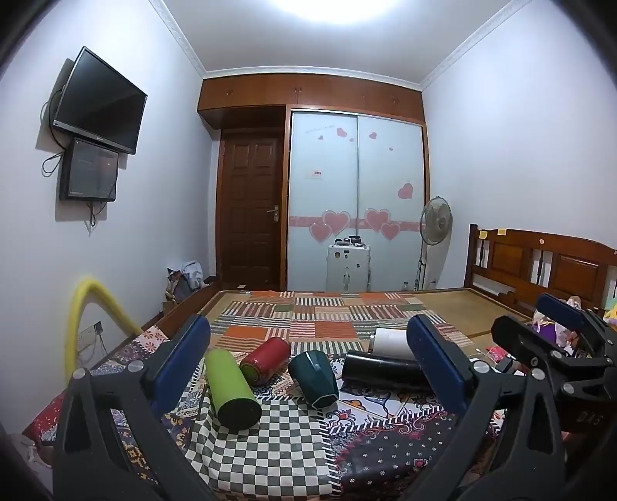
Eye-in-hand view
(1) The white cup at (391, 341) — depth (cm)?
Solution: 40.5 cm.
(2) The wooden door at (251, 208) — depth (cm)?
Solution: 287.1 cm.
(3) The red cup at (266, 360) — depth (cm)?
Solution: 38.3 cm.
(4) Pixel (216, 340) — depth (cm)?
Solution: 85.2 cm.
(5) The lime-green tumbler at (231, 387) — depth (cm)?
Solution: 27.7 cm.
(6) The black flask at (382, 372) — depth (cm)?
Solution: 34.4 cm.
